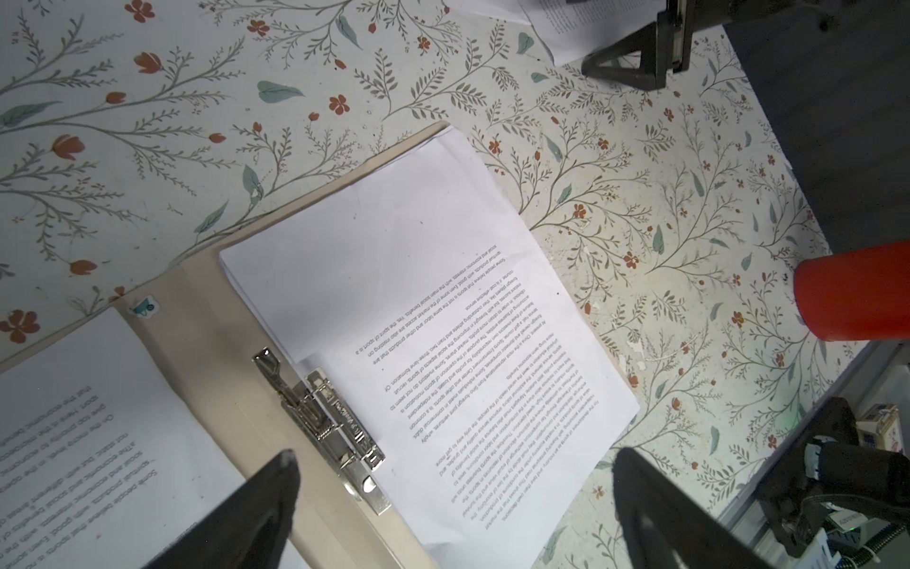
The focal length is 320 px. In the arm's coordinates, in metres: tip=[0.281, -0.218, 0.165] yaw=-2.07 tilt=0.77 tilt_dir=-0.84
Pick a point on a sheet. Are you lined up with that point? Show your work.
Sheet: at (403, 287)
Where the gripper would land if lowered vertically: (389, 412)
Offset right in the image ~ 0.007 m
Offset up in the image ~ 0.086 m
Image right, in the arm's axes = (cos(yaw), sin(yaw)) = (cos(-2.07), sin(-2.07)) = (-0.479, -0.878)
Image up, in the arm's axes = (-sin(yaw), cos(yaw)) = (0.878, -0.479)
Move = offset right * image right + offset up * image up = 0.007 * (-0.479, -0.878) + 0.086 * (0.878, -0.479) = (0.072, -0.047) m
Goal = tip + move = (0.281, -0.218) + (0.072, -0.047) = (0.353, -0.265) m
Distance to move = sqrt(0.072**2 + (-0.047)**2) = 0.086 m
Lined up (within 0.02 m)? 0.086 >= 0.02, so no
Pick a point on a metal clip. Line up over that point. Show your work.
Metal clip: at (314, 404)
Where the gripper would land if lowered vertically: (389, 412)
Offset right in the image ~ -0.049 m
Offset up in the image ~ 0.007 m
Image right, in the arm's axes = (cos(yaw), sin(yaw)) = (cos(-2.07), sin(-2.07)) = (-0.479, -0.878)
Image up, in the arm's axes = (-sin(yaw), cos(yaw)) = (0.878, -0.479)
Move = offset right * image right + offset up * image up = -0.049 * (-0.479, -0.878) + 0.007 * (0.878, -0.479) = (0.030, 0.040) m
Goal = tip + move = (0.281, -0.218) + (0.030, 0.040) = (0.311, -0.178) m
Distance to move = sqrt(0.030**2 + 0.040**2) = 0.050 m
Lined up before the move (within 0.02 m)? 0.050 >= 0.02, so no
